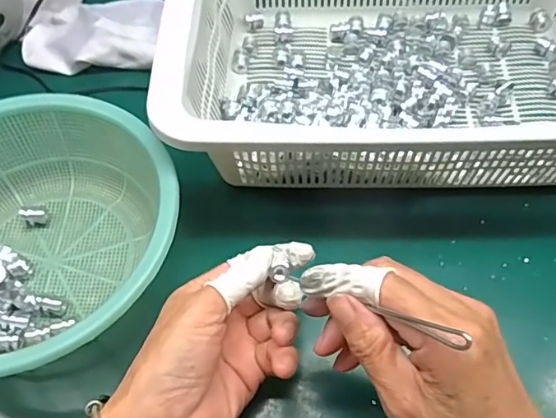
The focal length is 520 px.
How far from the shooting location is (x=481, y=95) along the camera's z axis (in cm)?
41.2

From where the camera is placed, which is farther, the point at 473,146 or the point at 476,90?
the point at 476,90

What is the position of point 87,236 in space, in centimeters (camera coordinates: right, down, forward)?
(-13.4, 2.1, 36.5)

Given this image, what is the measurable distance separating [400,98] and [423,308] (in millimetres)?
248

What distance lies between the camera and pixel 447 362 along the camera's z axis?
19.3cm

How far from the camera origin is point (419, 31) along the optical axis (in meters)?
0.456

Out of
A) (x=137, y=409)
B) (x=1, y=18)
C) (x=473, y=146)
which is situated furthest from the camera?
(x=1, y=18)

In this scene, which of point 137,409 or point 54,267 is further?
point 54,267

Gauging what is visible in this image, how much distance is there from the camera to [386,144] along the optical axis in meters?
0.291

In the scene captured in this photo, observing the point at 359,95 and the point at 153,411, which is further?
the point at 359,95

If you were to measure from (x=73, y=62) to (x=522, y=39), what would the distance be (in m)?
0.378

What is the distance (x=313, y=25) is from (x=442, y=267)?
251 millimetres

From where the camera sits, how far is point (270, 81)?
16.56 inches

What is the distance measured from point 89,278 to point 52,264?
1.12 inches

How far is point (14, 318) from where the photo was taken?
1.040 feet

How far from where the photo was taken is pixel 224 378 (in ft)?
0.867

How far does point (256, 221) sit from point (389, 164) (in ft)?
0.337

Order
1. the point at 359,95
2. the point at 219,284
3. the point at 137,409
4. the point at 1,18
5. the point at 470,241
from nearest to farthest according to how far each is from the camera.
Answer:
1. the point at 137,409
2. the point at 219,284
3. the point at 470,241
4. the point at 359,95
5. the point at 1,18

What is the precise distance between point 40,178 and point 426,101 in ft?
0.964

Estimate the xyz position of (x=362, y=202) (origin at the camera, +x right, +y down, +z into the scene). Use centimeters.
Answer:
(6.1, -0.4, 37.2)

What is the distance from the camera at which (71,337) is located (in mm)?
259

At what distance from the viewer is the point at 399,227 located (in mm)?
360

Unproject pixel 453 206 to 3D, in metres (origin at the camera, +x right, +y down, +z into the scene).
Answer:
(0.125, -0.001, 0.367)
